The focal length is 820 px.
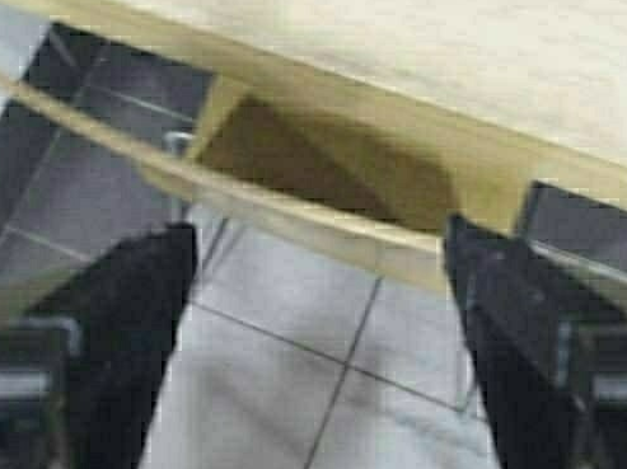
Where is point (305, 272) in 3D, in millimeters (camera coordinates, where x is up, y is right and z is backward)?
(-56, -11, -1227)

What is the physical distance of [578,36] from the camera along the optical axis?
0.557 metres

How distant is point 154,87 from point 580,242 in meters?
0.713

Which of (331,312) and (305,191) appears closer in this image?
(305,191)

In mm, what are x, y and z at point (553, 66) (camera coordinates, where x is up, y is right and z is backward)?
(115, 164, -551)

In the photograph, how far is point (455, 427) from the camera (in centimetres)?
114.8

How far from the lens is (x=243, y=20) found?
0.580m

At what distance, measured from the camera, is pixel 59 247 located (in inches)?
49.58

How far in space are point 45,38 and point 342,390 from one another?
66.6cm

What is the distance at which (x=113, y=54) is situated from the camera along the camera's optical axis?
1.353 metres

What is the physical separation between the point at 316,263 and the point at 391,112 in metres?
0.670

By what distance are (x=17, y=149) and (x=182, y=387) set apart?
17.03 inches

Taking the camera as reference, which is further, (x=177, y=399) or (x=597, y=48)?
(x=177, y=399)

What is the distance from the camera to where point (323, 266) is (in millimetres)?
1231

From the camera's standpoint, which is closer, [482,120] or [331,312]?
[482,120]

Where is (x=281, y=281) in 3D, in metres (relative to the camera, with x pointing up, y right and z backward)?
(-0.069, -0.047, -1.225)

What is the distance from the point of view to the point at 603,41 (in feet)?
1.818

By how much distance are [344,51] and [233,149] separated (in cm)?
35.5

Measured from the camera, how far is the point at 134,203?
1.275 metres

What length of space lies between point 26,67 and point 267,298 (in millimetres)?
480

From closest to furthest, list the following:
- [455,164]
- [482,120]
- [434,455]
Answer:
[482,120] < [455,164] < [434,455]

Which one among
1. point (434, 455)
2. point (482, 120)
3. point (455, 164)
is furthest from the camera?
point (434, 455)

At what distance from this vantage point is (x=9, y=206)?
126.8 centimetres
